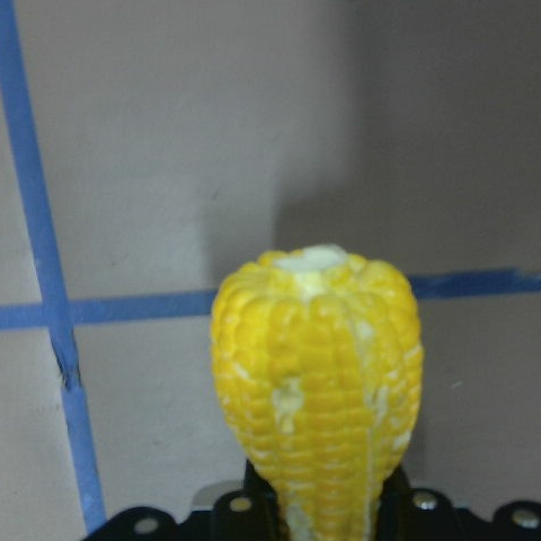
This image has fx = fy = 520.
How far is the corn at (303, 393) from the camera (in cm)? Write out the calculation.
Actual size ~ 4.8 cm
Endpoints: (216, 393), (419, 393)
Apparent size = 419 - 216 = 203 px
Distance from the camera = focal length * actual size / apparent size = 520 * 4.8 / 203 = 12.3 cm
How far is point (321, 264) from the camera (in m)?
0.13
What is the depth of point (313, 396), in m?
0.11
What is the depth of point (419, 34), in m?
0.18
